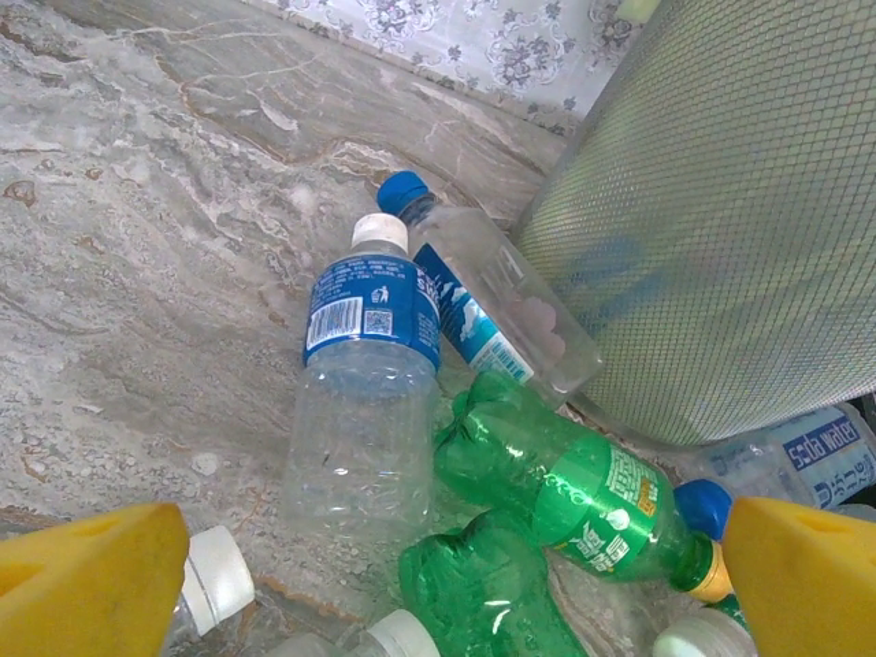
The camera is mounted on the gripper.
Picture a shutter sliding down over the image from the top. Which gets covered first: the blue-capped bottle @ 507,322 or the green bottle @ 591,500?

The blue-capped bottle

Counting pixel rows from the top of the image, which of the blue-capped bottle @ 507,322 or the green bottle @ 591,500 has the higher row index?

The green bottle

